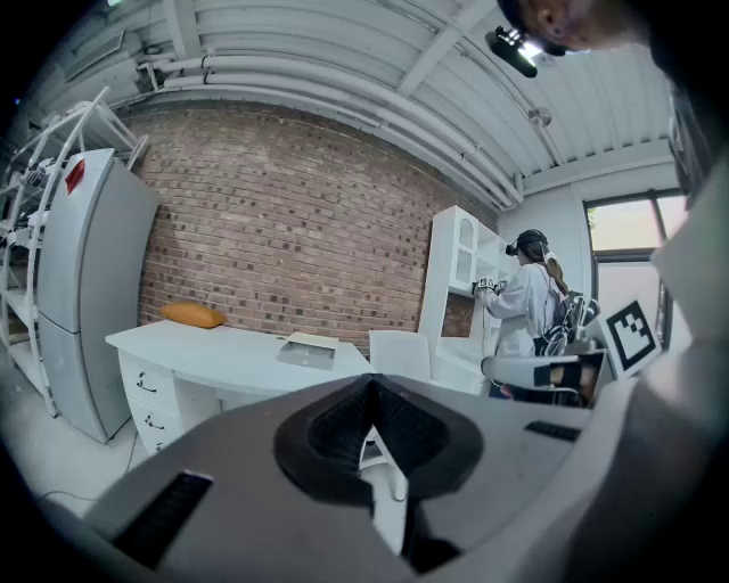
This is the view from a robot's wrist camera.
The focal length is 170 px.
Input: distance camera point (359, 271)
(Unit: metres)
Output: 1.241
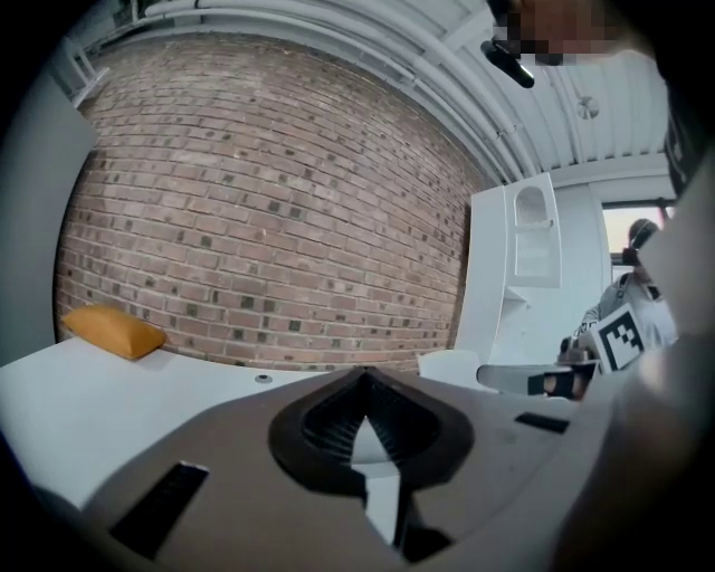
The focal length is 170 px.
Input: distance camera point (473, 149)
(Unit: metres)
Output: 1.135
